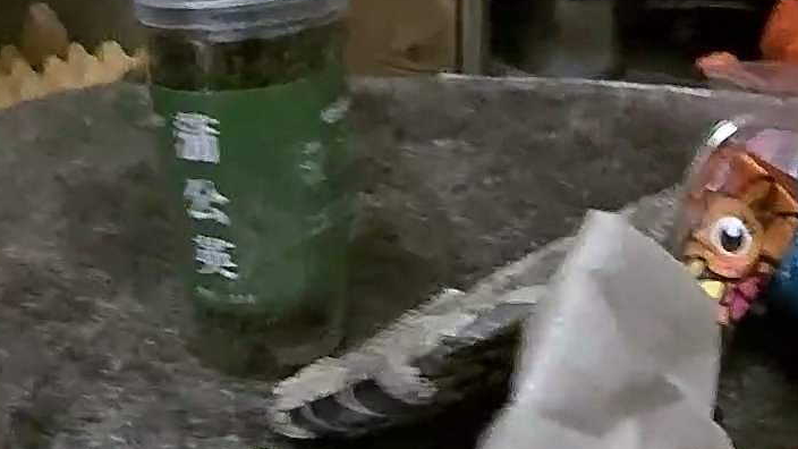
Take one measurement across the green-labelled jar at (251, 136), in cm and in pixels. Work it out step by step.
Real span ≈ 5.1 cm
Edge pixels: (163, 138), (347, 135)
Apparent span = √((347 − 163)² + (138 − 135)²) = 184 px
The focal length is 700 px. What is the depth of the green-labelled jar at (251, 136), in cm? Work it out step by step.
Depth = focal length × real span / apparent span = 700 × 5.1 / 184 = 19.4 cm
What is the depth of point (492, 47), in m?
0.87
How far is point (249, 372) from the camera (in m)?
0.22
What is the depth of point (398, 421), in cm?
17.0
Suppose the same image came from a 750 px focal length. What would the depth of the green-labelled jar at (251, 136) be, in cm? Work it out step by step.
Depth = focal length × real span / apparent span = 750 × 5.1 / 184 = 20.8 cm
